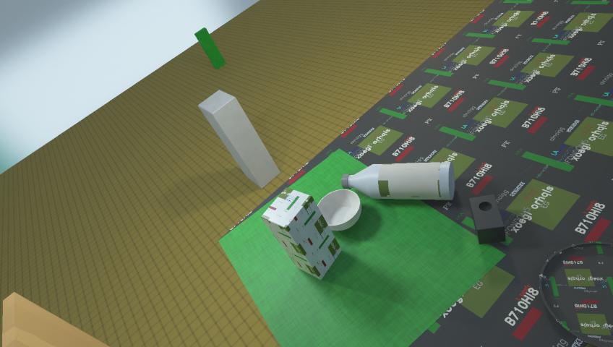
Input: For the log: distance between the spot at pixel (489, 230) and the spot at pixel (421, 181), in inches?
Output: 5.3 inches
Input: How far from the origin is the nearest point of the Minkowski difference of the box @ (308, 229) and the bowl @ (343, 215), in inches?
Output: 0.6 inches
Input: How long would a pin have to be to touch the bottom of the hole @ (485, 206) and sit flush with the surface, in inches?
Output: 0.3 inches
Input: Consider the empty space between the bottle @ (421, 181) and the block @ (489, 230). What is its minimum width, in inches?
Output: 1.3 inches
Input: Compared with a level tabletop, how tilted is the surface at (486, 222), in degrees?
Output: 0°
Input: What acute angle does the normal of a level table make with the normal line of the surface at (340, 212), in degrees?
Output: 0°
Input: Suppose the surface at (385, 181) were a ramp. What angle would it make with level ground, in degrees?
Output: 44°
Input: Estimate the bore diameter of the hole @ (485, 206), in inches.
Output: 0.8 inches
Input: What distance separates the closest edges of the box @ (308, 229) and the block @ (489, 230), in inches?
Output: 9.0 inches
